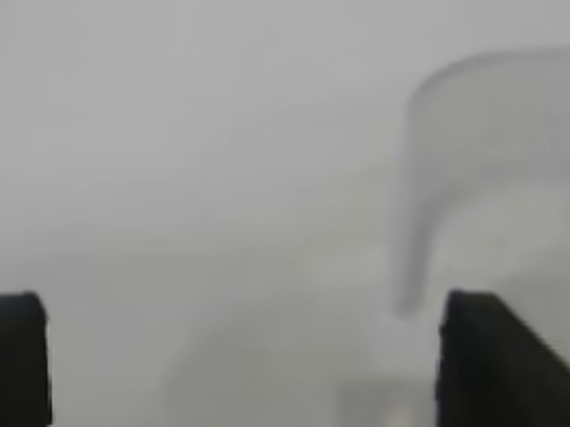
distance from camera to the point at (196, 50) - 22.8cm
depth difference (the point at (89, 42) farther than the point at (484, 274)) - 4.1cm
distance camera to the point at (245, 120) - 21.5cm
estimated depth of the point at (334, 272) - 19.1cm
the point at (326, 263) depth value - 19.2cm
